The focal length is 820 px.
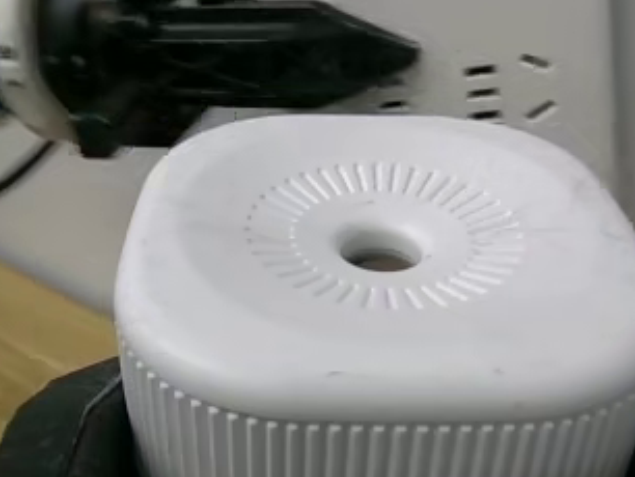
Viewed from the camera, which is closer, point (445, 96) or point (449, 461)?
point (449, 461)

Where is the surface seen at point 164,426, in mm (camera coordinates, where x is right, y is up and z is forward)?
(-14, -17, 73)

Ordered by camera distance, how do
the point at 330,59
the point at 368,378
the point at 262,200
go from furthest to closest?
the point at 330,59 > the point at 262,200 > the point at 368,378

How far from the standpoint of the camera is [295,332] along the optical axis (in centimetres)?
7.0

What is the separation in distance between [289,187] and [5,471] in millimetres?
45

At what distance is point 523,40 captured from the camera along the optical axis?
221 millimetres

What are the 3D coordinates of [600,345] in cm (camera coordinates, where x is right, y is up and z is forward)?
(2.5, -0.9, 7.1)

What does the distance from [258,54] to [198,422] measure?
0.17 metres

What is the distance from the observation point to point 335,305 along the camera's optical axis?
7.4 centimetres

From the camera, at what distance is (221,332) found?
70 millimetres

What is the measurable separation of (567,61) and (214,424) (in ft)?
0.59

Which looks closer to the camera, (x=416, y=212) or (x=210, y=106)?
(x=416, y=212)

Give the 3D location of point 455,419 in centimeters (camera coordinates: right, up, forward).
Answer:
(1.1, -1.5, 6.7)

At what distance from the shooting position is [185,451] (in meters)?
0.07

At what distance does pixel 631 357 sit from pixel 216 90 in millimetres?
178

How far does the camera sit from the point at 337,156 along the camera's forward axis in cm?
10.5

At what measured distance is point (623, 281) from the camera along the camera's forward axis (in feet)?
0.26

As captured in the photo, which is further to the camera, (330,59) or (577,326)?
(330,59)

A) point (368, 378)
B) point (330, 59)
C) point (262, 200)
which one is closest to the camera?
point (368, 378)

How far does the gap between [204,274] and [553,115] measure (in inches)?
6.81

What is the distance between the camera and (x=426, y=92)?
0.24 m

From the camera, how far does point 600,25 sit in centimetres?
21.4
